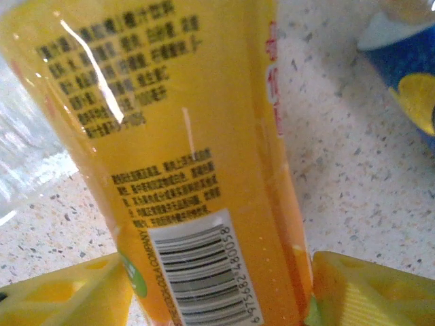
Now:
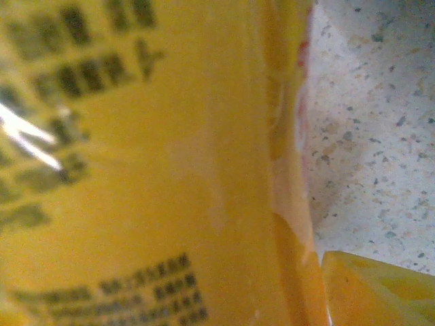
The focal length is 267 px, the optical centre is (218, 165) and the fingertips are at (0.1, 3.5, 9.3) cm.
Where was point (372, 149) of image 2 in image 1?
[337, 170]
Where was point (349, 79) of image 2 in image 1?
[319, 121]
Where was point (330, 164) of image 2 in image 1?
[307, 180]
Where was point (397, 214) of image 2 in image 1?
[359, 221]
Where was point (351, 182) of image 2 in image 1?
[323, 195]
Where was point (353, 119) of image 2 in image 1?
[323, 148]
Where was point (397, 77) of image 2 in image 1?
[353, 121]
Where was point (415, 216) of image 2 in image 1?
[372, 223]
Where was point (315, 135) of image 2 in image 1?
[296, 159]
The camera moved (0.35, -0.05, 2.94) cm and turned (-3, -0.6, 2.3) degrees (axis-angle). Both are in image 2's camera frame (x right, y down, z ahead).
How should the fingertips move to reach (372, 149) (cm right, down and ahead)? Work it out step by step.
In image 1: (337, 170)
Lens distortion: small
Corrected for the turn = (337, 170) rotated by (3, 0.6, -2.3) degrees = (340, 151)
Disparity in x = 340 − 372 = -32 px
Pixels from centre = 340 − 218 = 122 px
Depth = (focal length × move right − pixels from centre × move ahead) ÷ disparity = (267 × 0.35 − 122 × 2.94) ÷ (-32) = (93.45 − 358.68) ÷ (-32) = -265.23 ÷ (-32) = 8.3 cm
Right of the camera = (x − centre x) × depth ÷ focal length = (372 − 218) × 8.3 ÷ 267 = 4.8 cm
Down from the camera = (y − centre y) × depth ÷ focal length = (149 − 165) × 8.3 ÷ 267 = -0.5 cm
Offset = (right, down, depth) − fingertips = (4.8, -0.5, 8.3) − (0.1, 3.5, 9.3) = (4.7, -4.0, -1.0) cm
Between the fingers? no
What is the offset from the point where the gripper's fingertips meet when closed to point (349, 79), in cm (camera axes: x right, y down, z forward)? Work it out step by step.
In image 1: (319, 121)
Lens distortion: small
Corrected for the turn = (319, 121) rotated by (3, 0.6, -2.3) degrees = (321, 102)
Disparity in x = 321 − 349 = -28 px
Pixels from centre = 321 − 218 = 103 px
Depth = (focal length × move right − pixels from centre × move ahead) ÷ disparity = (267 × 0.35 − 103 × 2.94) ÷ (-28) = (93.45 − 302.82) ÷ (-28) = -209.37 ÷ (-28) = 7.5 cm
Right of the camera = (x − centre x) × depth ÷ focal length = (349 − 218) × 7.5 ÷ 267 = 3.7 cm
Down from the camera = (y − centre y) × depth ÷ focal length = (79 − 165) × 7.5 ÷ 267 = -2.4 cm
Offset = (right, down, depth) − fingertips = (3.7, -2.4, 7.5) − (0.1, 3.5, 9.3) = (3.6, -5.9, -1.8) cm
Between the fingers? no
